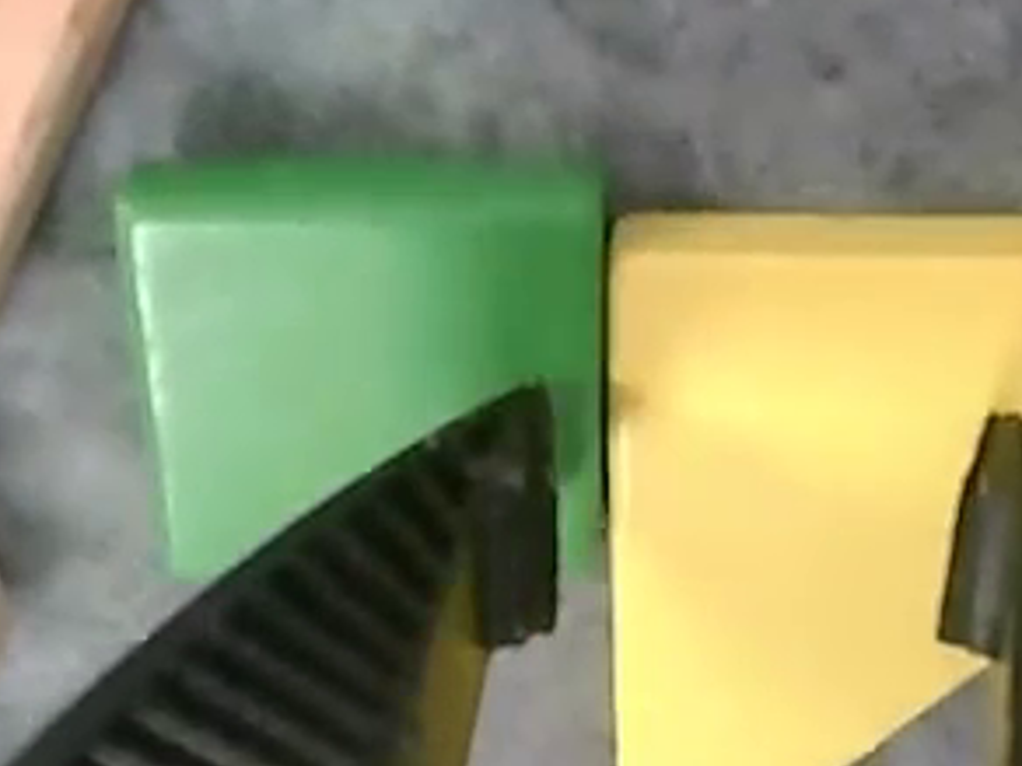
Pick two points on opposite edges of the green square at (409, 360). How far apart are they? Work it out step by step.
Real span ~ 3.4 cm
Endpoints: (141, 368), (600, 355)
Apparent span = sqrt((600 - 141)**2 + (368 - 355)**2) = 459 px
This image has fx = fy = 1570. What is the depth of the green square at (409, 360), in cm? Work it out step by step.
Distance from the camera = focal length * real span / apparent span = 1570 * 3.4 / 459 = 11.6 cm
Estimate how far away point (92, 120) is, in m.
0.121
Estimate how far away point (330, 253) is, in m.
0.115
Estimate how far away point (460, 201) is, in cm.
11.5
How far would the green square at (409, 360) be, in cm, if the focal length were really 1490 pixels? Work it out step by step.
Distance from the camera = focal length * real span / apparent span = 1490 * 3.4 / 459 = 11.0 cm
